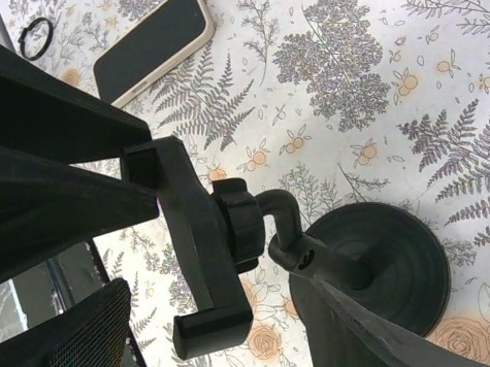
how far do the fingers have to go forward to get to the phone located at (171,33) The phone located at (171,33) is 15 inches ahead.
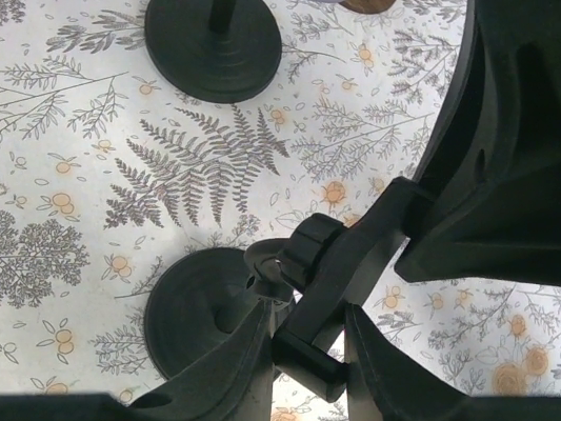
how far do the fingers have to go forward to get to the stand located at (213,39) The stand located at (213,39) is 11 inches ahead.
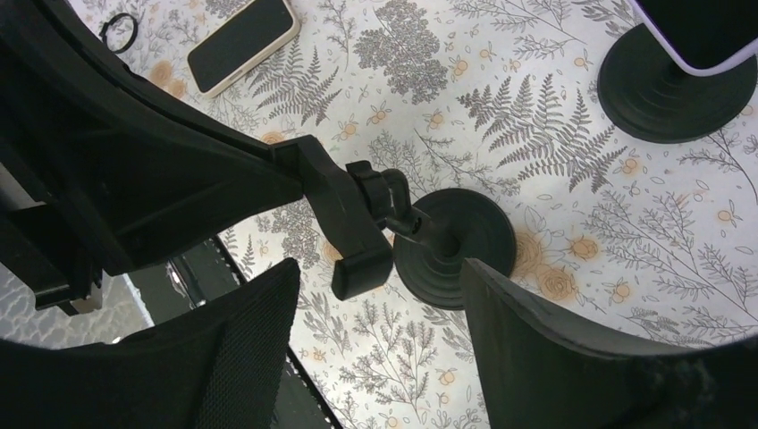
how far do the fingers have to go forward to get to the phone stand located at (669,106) The phone stand located at (669,106) is 7 inches ahead.
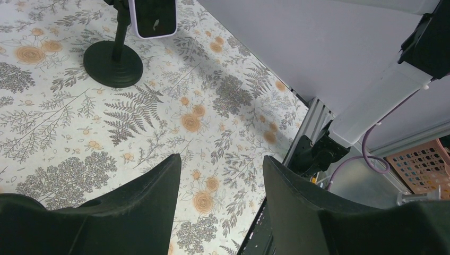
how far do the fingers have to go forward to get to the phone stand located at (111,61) The phone stand located at (111,61) is 12 inches ahead.
